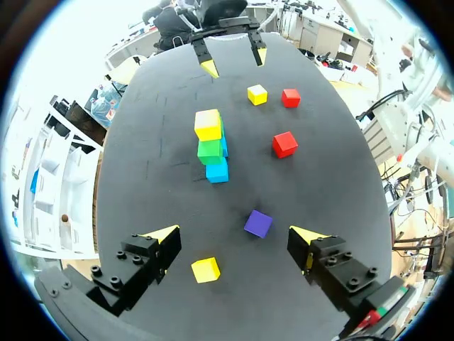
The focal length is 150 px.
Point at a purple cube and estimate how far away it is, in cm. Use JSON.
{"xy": [257, 225], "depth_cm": 18.9}
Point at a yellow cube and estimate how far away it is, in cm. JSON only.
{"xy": [206, 269], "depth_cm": 17.4}
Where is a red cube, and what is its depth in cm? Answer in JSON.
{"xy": [291, 96], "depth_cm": 25.9}
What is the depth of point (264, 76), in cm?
33.0
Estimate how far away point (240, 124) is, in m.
0.280
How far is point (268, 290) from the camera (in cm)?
17.8
